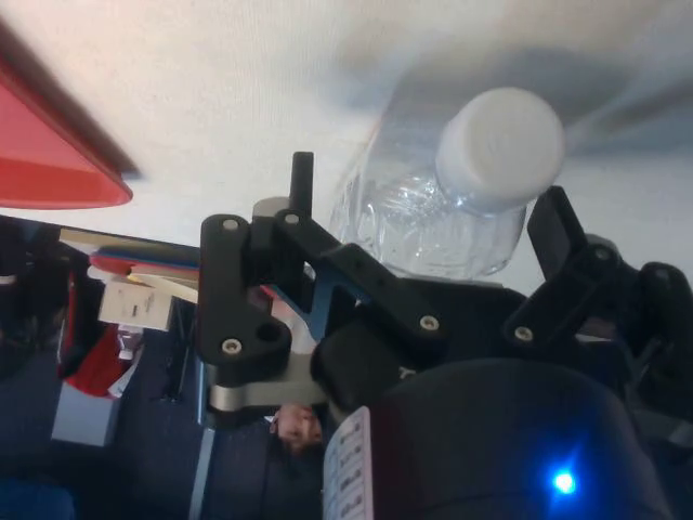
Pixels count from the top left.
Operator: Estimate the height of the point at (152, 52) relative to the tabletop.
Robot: 0 millimeters
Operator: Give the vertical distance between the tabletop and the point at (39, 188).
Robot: 17 millimeters
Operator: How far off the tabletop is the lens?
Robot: 97 millimeters
